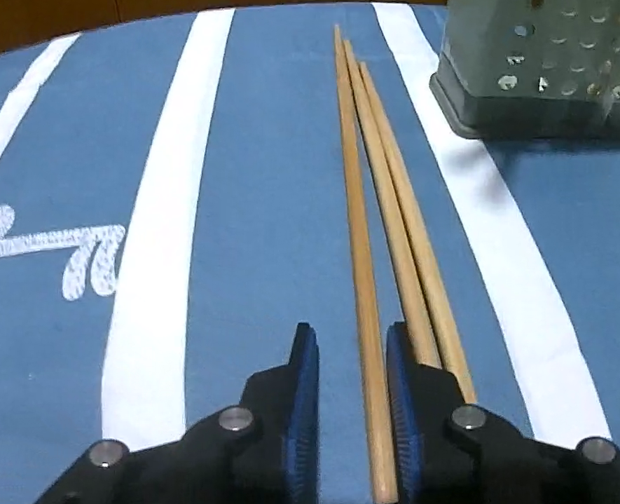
The camera is separated from the spot at (211,69) by 23.2 centimeters.
The spot at (417,268) is at a depth of 14.4 centimeters.
Going straight from the spot at (311,284) to the spot at (43,24) covers 155.2 centimeters.
The range from the camera to the spot at (566,245) is 15.1 centimeters.
Measured point to point, the spot at (566,245) and the spot at (293,283) are 10.9 centimeters apart.
Measured point to point, the spot at (211,69) and the spot at (417,268) are 17.1 centimeters apart.
Of the spot at (43,24) and the spot at (311,284), the one farther from the camera is the spot at (43,24).
In this photo, of the spot at (113,29) and the spot at (293,283), the more distant one is the spot at (113,29).
